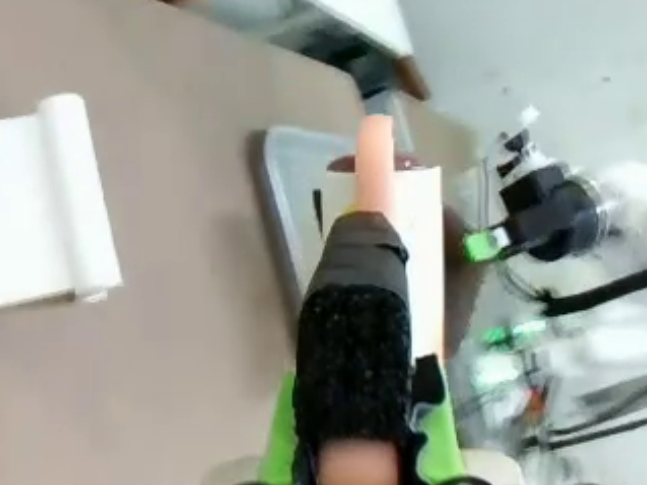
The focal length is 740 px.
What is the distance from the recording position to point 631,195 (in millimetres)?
742

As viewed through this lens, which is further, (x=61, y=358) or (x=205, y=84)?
(x=205, y=84)

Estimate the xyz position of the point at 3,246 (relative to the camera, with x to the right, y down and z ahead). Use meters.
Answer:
(-0.173, 0.005, 0.373)

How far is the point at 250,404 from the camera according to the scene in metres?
0.639

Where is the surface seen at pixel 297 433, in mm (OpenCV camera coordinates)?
(-4, 32, 121)

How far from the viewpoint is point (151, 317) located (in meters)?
0.546

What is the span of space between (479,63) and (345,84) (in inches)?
113.36

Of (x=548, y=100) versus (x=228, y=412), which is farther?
(x=548, y=100)

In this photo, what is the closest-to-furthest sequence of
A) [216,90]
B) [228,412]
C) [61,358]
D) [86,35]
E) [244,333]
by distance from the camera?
1. [61,358]
2. [86,35]
3. [228,412]
4. [244,333]
5. [216,90]

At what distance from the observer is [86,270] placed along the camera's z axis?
37.4cm

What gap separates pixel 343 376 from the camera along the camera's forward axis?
0.382ft

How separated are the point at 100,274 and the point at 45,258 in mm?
33

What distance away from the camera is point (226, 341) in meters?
0.634

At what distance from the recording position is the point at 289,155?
2.765 feet

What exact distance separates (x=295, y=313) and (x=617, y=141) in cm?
318.1

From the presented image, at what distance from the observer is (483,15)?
12.273 feet

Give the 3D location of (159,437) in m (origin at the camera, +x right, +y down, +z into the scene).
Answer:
(-0.118, 0.143, 0.516)

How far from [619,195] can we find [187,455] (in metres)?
0.508

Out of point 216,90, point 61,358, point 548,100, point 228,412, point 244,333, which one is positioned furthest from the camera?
point 548,100

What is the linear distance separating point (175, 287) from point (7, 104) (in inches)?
8.00

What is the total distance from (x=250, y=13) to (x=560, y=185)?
0.943 meters

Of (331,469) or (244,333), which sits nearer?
(331,469)

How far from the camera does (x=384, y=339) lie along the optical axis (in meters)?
0.117
